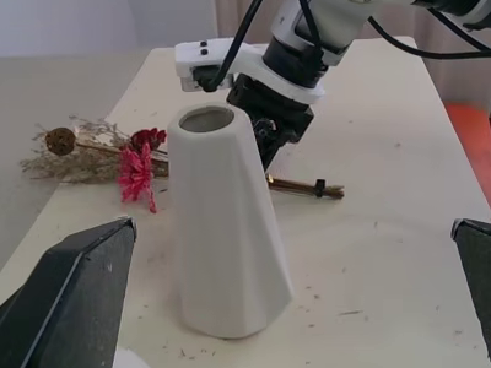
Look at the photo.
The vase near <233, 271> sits 0.279 m from the camera.
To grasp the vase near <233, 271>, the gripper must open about 0.056 m.
